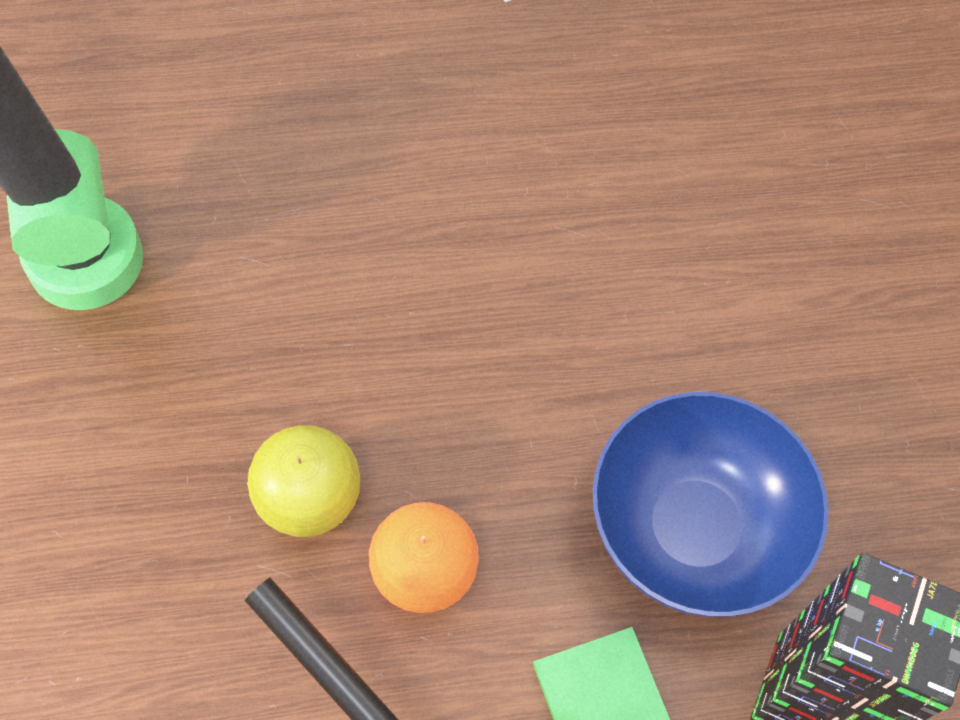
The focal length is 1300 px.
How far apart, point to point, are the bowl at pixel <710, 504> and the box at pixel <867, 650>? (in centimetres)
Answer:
Approximately 26.0 cm.
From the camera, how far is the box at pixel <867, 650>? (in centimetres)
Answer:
Approximately 73.6 cm.
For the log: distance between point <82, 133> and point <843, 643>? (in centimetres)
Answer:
Approximately 75.8 cm.
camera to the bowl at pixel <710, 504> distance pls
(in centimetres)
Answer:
Approximately 98.7 cm.
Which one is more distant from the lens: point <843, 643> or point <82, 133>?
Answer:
Point <82, 133>.
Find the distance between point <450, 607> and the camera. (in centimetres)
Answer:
Approximately 95.0 cm.
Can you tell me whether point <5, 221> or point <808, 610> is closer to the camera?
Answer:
Point <808, 610>.
